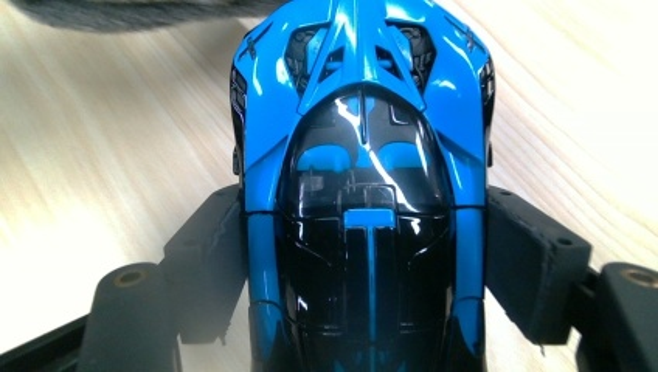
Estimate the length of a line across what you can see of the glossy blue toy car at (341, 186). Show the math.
Real size ~ 5.5 cm
Endpoints: (242, 186), (486, 186)
Apparent size = 486 - 242 = 244 px
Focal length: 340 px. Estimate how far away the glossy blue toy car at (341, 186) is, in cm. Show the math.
Depth = focal length * real size / apparent size = 340 * 5.5 / 244 = 7.7 cm
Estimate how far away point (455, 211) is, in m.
0.074
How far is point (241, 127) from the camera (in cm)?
7.8
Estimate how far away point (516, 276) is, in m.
0.071
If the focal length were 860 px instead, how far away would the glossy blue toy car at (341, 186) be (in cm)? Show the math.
Depth = focal length * real size / apparent size = 860 * 5.5 / 244 = 19.4 cm
